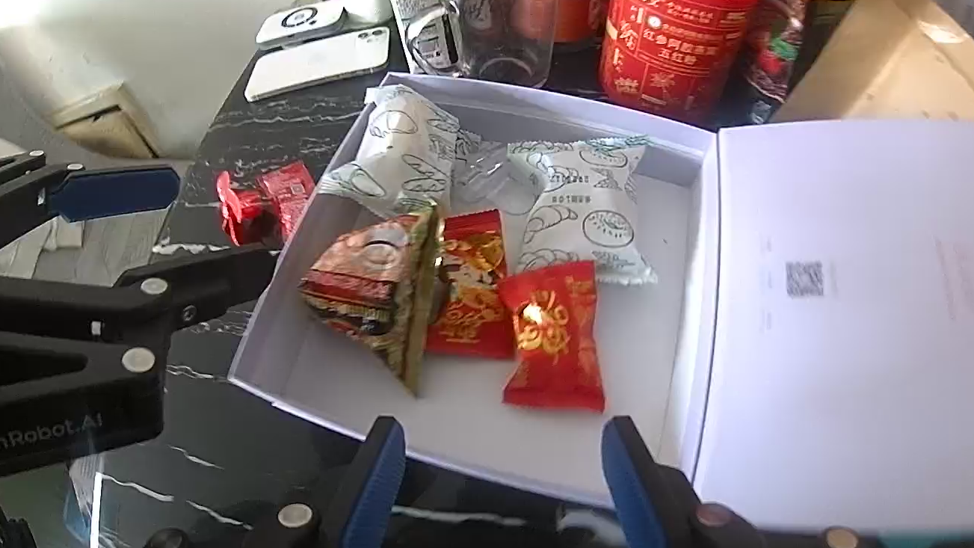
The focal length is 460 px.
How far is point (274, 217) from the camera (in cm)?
29.7
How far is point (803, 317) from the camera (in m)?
0.174
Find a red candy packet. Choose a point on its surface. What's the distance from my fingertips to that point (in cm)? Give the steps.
Where the fingertips would meet: pixel (505, 430), depth ≈ 12.9 cm
Red candy packet: pixel (554, 332), depth ≈ 22.5 cm
Ahead = object depth - fingertip depth = 22.5 - 12.9 = 9.6 cm
Right of the fingertips ≈ 2.5 cm
Down from the fingertips ≈ -2.3 cm
Total distance = √(ahead² + right² + down²) = √(9.6² + 2.5² + (-2.3)²) = 10.2 cm
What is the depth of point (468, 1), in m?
0.255
